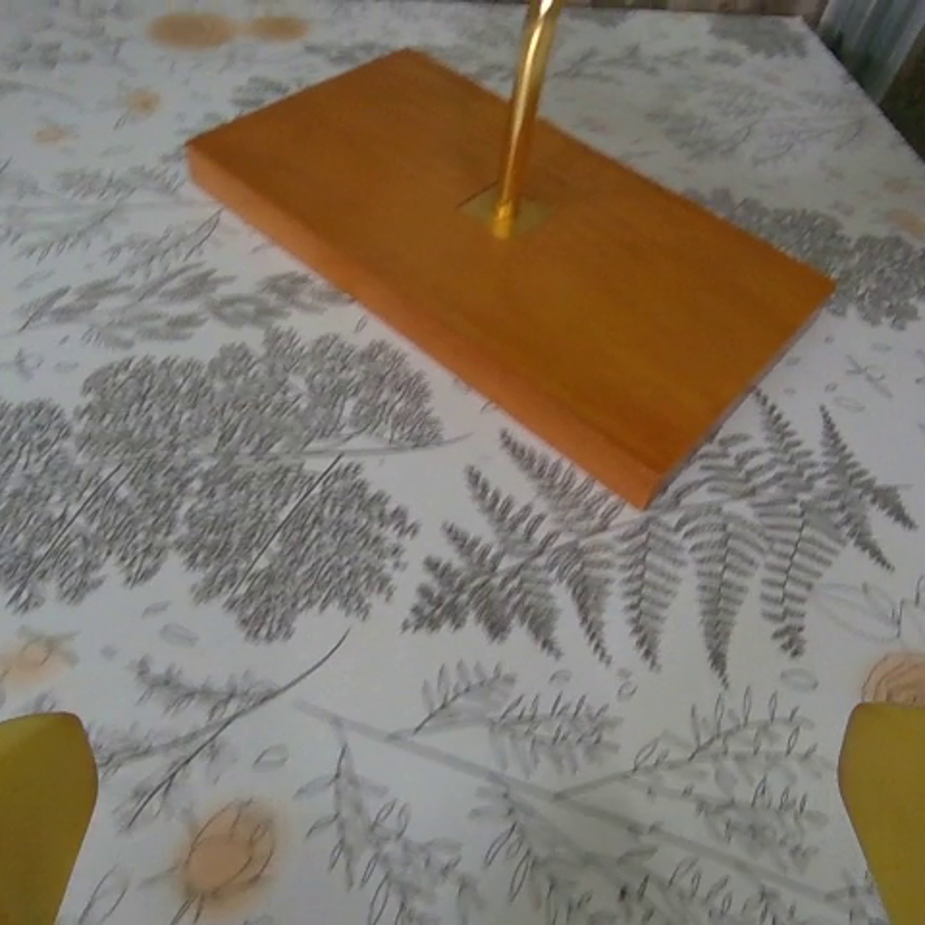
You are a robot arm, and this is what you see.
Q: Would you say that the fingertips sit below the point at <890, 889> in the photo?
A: no
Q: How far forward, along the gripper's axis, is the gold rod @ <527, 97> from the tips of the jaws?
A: 19.0 centimeters
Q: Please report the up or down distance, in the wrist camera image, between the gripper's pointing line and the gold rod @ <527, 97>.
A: 7.6 centimeters up
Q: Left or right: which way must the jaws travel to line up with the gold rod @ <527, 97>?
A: right
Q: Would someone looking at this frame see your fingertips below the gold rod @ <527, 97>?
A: yes
